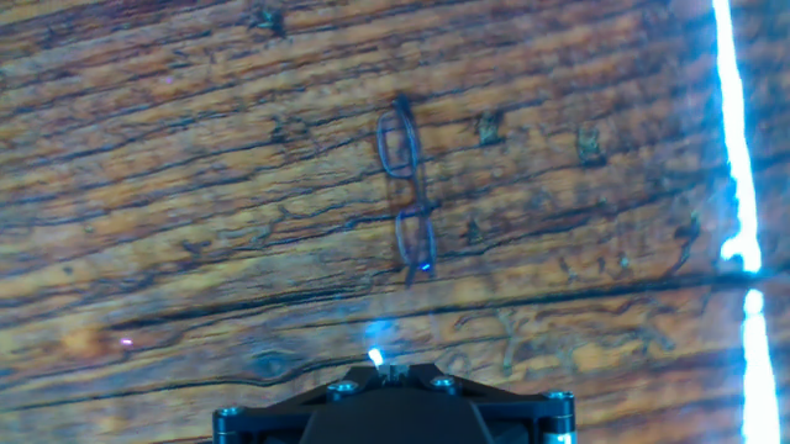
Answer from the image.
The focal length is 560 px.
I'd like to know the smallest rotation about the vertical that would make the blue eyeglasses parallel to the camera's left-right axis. Approx. 79 degrees.
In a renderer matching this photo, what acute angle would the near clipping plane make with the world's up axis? Approx. 86 degrees.
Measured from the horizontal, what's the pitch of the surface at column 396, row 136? Approx. 1 degree.
